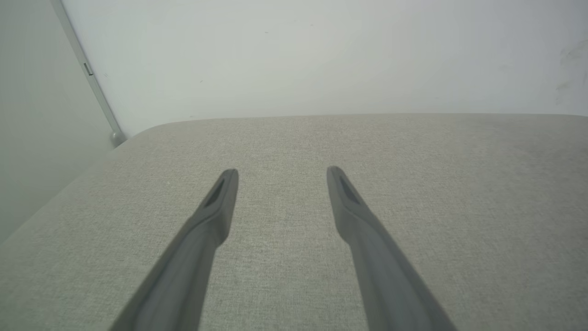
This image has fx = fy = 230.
(1) distance camera the thin grey metal strip at pixel 87,73
I need it in cm. No need to be exact.
Solution: 68 cm
(2) What's nearer the camera in this picture, pixel 127,204 or pixel 139,158?
Solution: pixel 127,204
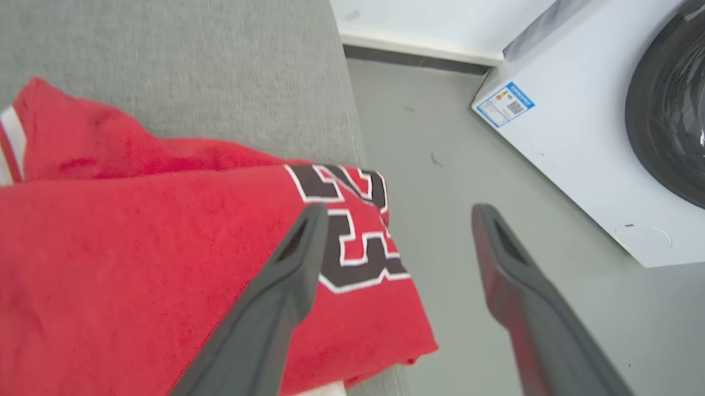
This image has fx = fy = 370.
(3) distance camera pixel 104,23
I need it in cm. No need to be exact.
Solution: 21 cm
(4) What's nearer the camera in this picture, pixel 96,89 or the white washing machine at pixel 587,116?
Solution: pixel 96,89
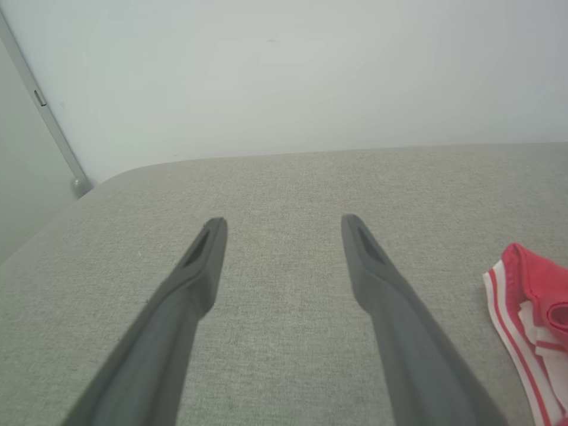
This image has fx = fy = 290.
(5) distance camera the grey strip at pixel 36,98
I need it in cm. No need to be exact.
Solution: 69 cm
(6) What's nearer the camera in this picture, pixel 39,120 or pixel 227,184?
Solution: pixel 227,184
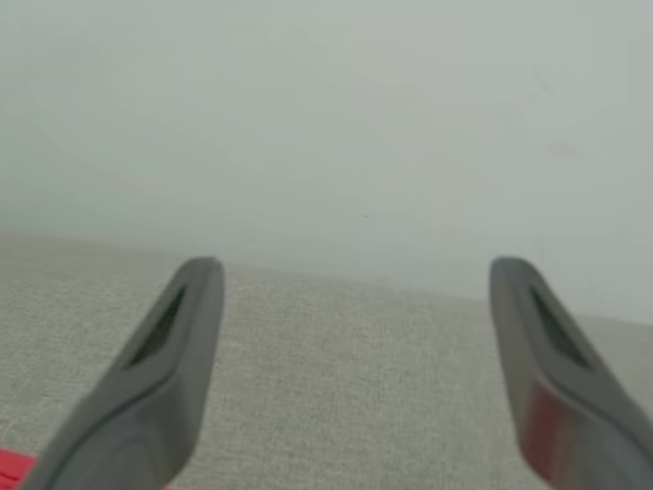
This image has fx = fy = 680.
(7) distance camera pixel 297,153
I need it in cm. No need to be exact.
Solution: 63 cm
(8) What's nearer the camera in this picture, pixel 628,141 or pixel 158,376?
Solution: pixel 158,376
